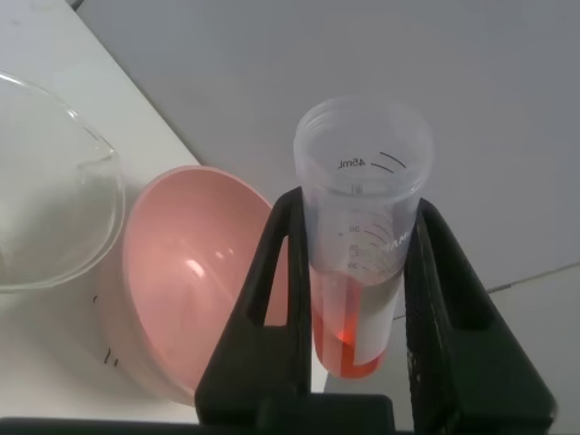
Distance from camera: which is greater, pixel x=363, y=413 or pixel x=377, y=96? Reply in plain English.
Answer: Between pixel x=363, y=413 and pixel x=377, y=96, the more distant from the lens is pixel x=377, y=96.
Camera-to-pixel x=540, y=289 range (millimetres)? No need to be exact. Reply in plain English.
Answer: The camera sees pixel x=540, y=289 at a depth of 339 mm.
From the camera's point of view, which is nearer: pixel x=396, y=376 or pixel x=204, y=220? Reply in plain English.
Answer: Comparing how far pixel x=396, y=376 and pixel x=204, y=220 are from the camera, the nearer is pixel x=204, y=220.
